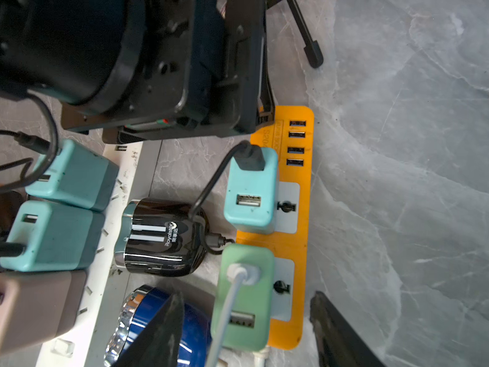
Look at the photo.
Along the direction of approach, how far does the orange power strip lie ahead of the tips? Tell me briefly.
About 0.101m, forward only.
Which way is the orange power strip from the gripper, left or right? Tell me briefly.
Hmm, right.
What's the end-effector-frame vertical offset between the gripper's line and the orange power strip? Tell me briefly.
Roughly 0.045m up.
